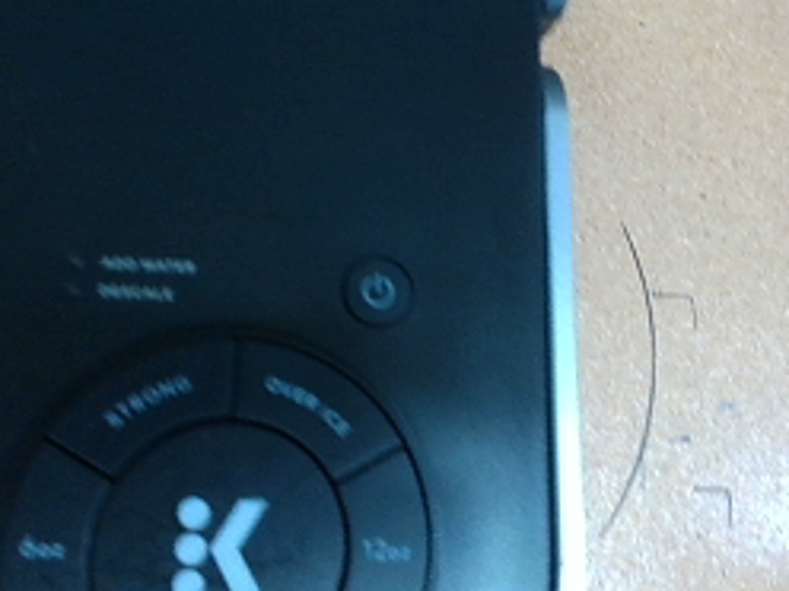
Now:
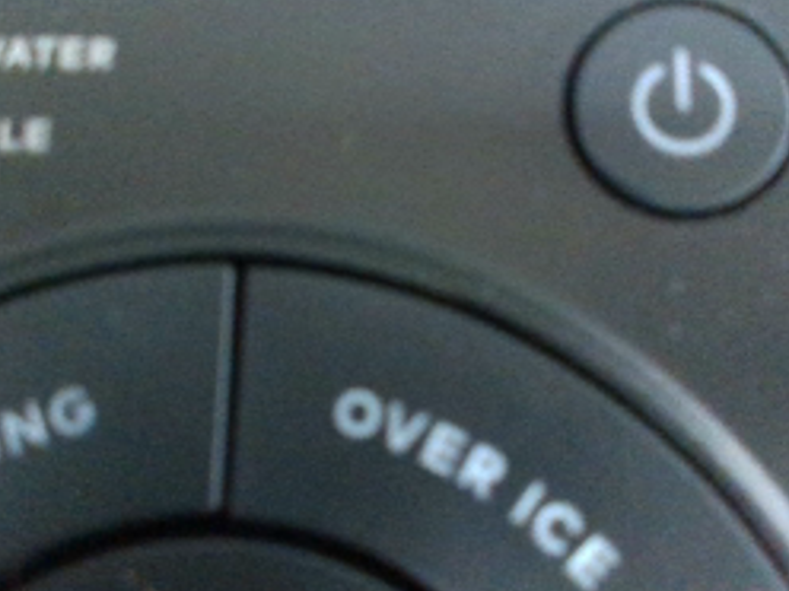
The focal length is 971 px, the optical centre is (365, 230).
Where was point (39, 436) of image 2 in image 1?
[174, 393]
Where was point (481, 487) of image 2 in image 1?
[311, 407]
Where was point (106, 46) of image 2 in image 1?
[192, 264]
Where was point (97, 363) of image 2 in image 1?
[191, 370]
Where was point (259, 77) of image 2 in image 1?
[243, 276]
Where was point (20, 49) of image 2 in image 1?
[161, 263]
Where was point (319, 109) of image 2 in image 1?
[263, 288]
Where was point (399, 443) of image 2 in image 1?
[287, 396]
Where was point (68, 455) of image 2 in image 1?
[183, 398]
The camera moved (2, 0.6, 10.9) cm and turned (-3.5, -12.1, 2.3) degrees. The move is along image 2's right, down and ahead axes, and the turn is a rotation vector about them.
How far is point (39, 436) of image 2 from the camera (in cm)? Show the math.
In image 1: (174, 393)
Lens distortion: small
Corrected for the turn = (174, 393) rotated by (3.5, 12.1, -2.3) degrees = (387, 333)
Parallax in x = 387 - 39 = 348 px
Pixels from centre = 387 - 365 = 22 px
Depth = (focal length * move right - pixels from centre * move ahead) / parallax = (971 * 2 - 22 * 10.9) / 348 = (1942 - 239.8) / 348 = 1702.2 / 348 = 4.9 cm
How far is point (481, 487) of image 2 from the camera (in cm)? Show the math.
In image 1: (311, 407)
Lens distortion: small
Corrected for the turn = (311, 407) rotated by (3.5, 12.1, -2.3) degrees = (523, 346)
Parallax in y = 346 - 487 = -141 px
Pixels from centre = 346 - 230 = 116 px
Depth = (focal length * move down - pixels from centre * move ahead) / parallax = (971 * 0.6 - 116 * 10.9) / (-141) = (582.6 - 1264.4) / (-141) = -681.8 / (-141) = 4.8 cm
